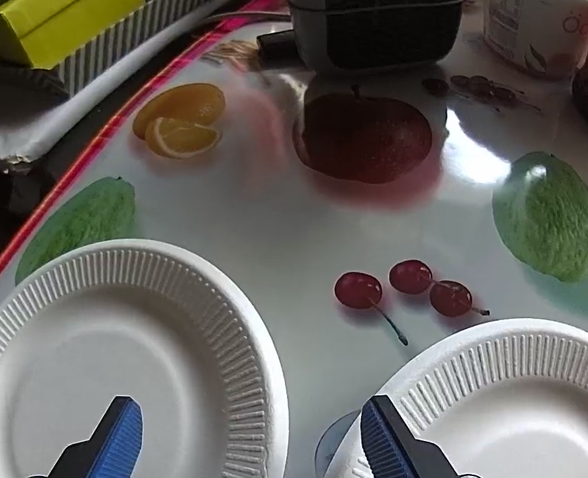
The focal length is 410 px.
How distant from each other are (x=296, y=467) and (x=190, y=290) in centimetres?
8.5

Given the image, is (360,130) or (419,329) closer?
(419,329)

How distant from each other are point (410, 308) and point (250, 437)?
0.284 ft

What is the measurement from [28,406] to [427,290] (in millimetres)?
198

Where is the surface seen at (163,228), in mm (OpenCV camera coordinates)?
(-68, -6, 210)

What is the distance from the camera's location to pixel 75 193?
236mm

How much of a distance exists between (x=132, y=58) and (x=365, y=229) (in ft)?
0.981

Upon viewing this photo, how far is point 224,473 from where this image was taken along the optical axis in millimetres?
130

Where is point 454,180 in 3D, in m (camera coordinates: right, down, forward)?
(0.087, -0.033, 0.212)

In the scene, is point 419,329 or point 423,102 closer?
point 419,329

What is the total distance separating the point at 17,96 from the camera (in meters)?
0.350

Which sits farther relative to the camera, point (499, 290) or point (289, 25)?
point (289, 25)

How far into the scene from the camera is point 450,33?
24.1 cm

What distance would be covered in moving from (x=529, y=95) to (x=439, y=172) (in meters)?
0.125

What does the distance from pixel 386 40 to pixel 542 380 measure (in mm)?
208

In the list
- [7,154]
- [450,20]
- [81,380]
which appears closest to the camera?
[81,380]

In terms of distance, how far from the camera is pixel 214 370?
0.504ft

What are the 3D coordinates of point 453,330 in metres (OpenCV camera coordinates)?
(0.069, 0.037, 0.166)

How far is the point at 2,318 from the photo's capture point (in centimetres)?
17.4

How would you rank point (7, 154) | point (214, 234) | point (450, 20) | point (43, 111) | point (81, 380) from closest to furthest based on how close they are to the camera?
point (81, 380) < point (214, 234) < point (450, 20) < point (7, 154) < point (43, 111)

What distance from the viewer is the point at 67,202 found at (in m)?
0.231

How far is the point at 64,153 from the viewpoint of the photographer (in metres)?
0.340

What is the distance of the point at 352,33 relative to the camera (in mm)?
228
